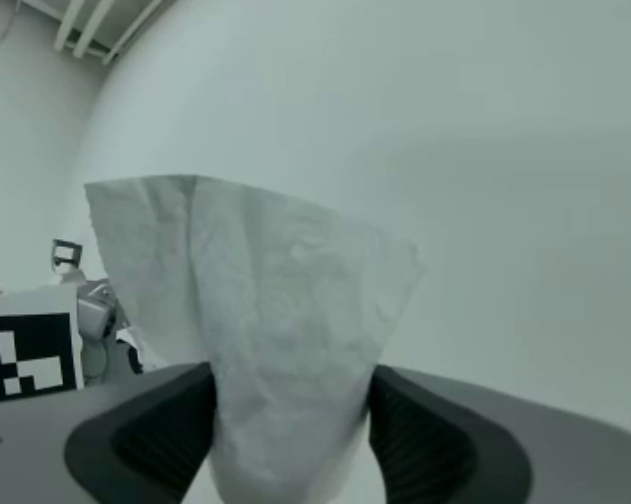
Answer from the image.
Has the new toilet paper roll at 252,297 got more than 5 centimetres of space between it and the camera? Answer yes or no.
yes
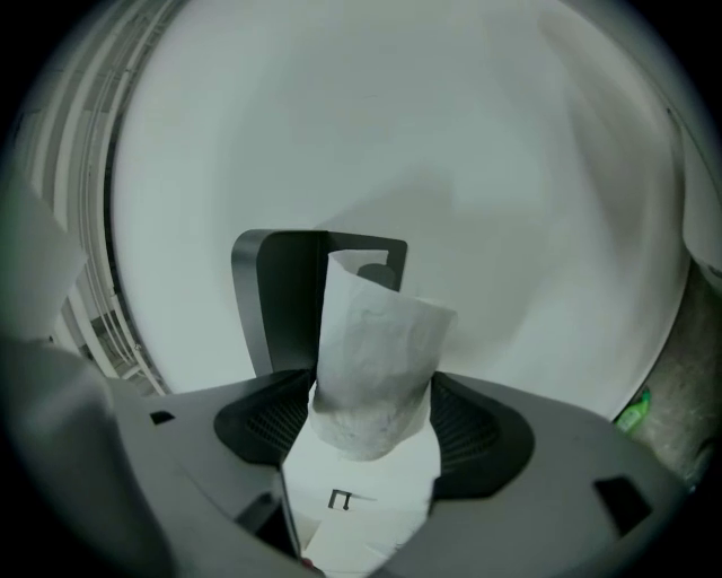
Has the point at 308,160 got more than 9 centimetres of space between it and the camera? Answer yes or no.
yes
